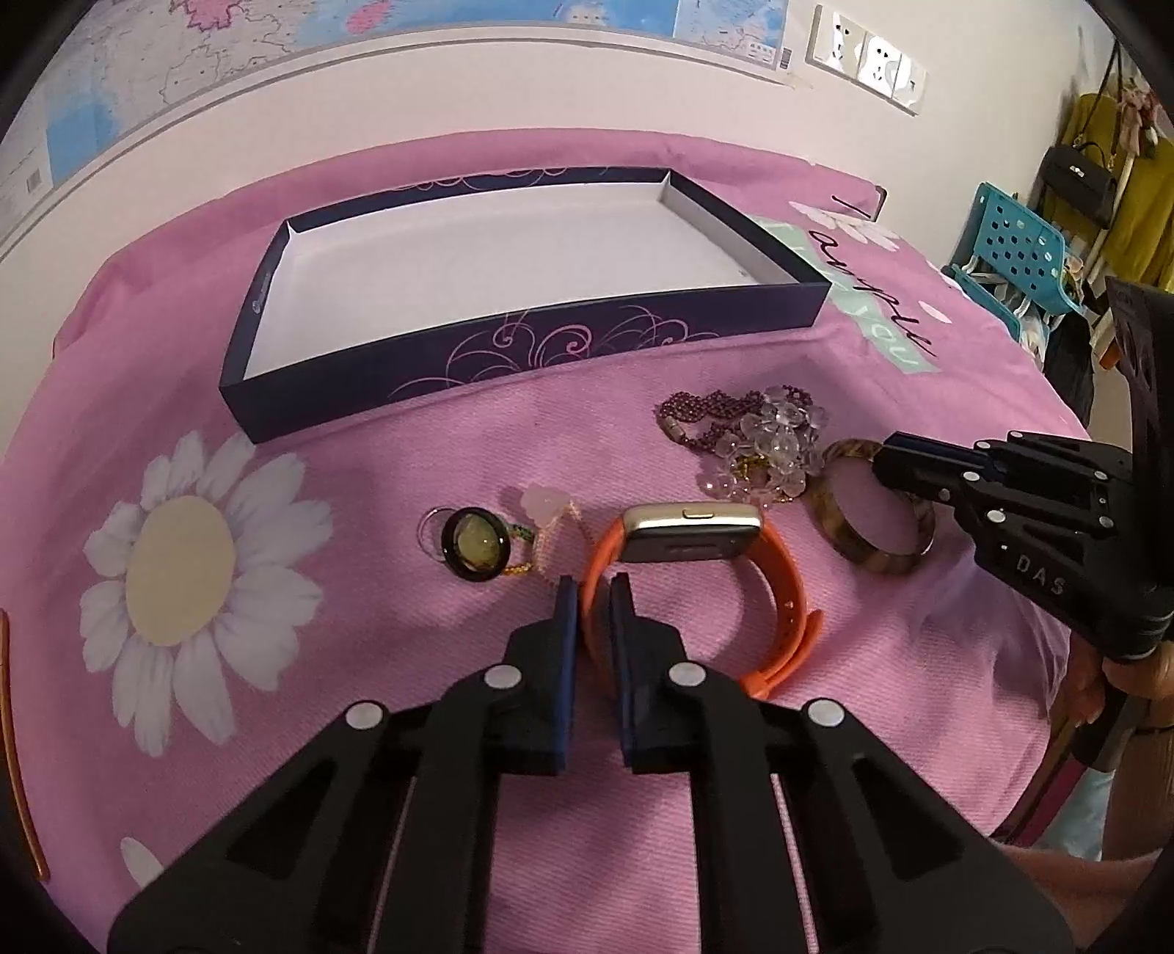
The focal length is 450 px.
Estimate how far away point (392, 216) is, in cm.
25.5
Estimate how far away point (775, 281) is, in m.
0.24
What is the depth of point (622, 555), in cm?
12.9
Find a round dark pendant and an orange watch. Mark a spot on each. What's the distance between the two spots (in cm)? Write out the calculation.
Round dark pendant: at (475, 538), depth ≈ 12.7 cm
Orange watch: at (711, 528), depth ≈ 12.1 cm
Difference across the image ≈ 6.7 cm
Depth difference = 12.7 - 12.1 = 0.6 cm
Total distance = √(difference across the image² + depth difference²) = √(6.7² + 0.6²) = 6.7 cm
